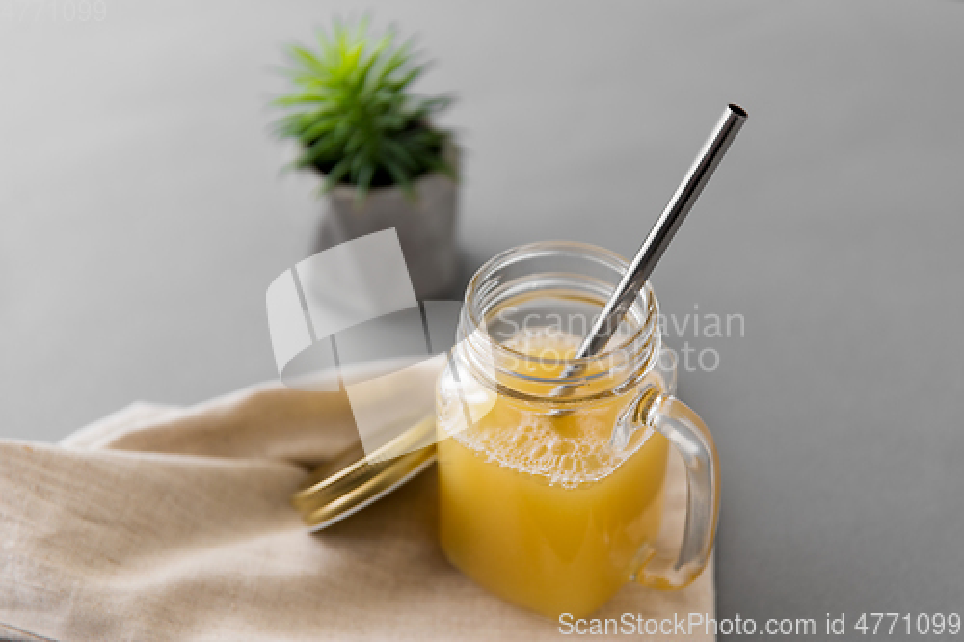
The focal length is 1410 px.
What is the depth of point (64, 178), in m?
0.779
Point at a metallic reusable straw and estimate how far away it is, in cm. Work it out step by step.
Location: (658, 236)
Edges: (562, 394), (739, 108)
Apparent span = sqrt((739 - 562)^2 + (394 - 108)^2) = 336 px
Physical span: about 10.4 cm
Distance from the camera = focal length * physical span / apparent span = 1410 * 10.4 / 336 = 43.6 cm
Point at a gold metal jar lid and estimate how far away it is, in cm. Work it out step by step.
Location: (365, 477)
Edges: (301, 513), (434, 436)
Apparent span = sqrt((434 - 301)^2 + (513 - 436)^2) = 154 px
Physical span: about 5.5 cm
Distance from the camera = focal length * physical span / apparent span = 1410 * 5.5 / 154 = 50.4 cm
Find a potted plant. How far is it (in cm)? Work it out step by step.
Location: (376, 147)
Edges: (322, 31), (442, 295)
Apparent span = sqrt((442 - 322)^2 + (295 - 31)^2) = 290 px
Physical span: about 14.0 cm
Distance from the camera = focal length * physical span / apparent span = 1410 * 14.0 / 290 = 68.1 cm
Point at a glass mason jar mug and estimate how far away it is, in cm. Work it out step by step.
Location: (563, 440)
Edges: (533, 247), (590, 610)
Apparent span = sqrt((590 - 533)^2 + (610 - 247)^2) = 367 px
Physical span: about 12.6 cm
Distance from the camera = focal length * physical span / apparent span = 1410 * 12.6 / 367 = 48.4 cm
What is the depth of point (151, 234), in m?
0.745
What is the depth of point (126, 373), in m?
0.665
